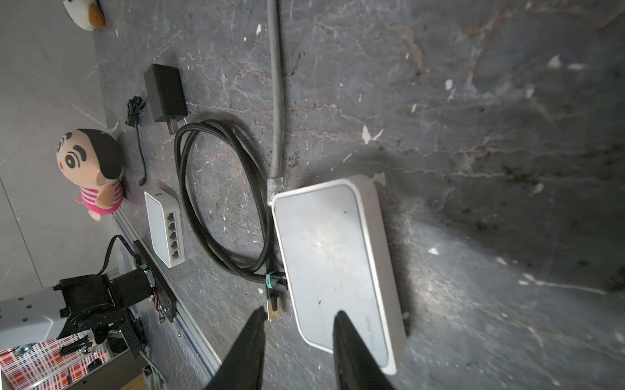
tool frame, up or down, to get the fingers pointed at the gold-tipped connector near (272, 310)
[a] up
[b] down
b
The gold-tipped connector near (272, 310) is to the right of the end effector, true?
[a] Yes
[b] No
b
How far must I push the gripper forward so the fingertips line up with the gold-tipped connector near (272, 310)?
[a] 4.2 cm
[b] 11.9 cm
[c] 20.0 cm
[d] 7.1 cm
d
